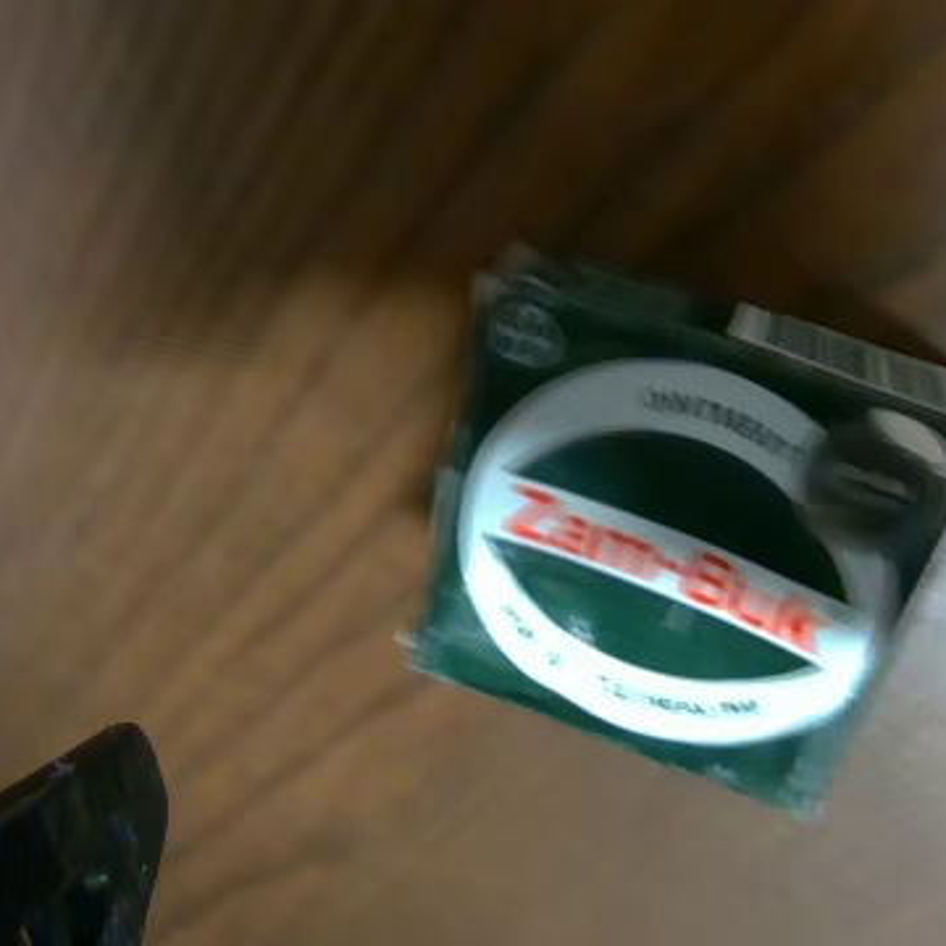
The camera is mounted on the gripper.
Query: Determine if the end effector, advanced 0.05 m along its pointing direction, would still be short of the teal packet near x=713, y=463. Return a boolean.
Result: False
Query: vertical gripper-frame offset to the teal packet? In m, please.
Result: 0.029 up
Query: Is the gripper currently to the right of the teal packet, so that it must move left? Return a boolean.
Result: False
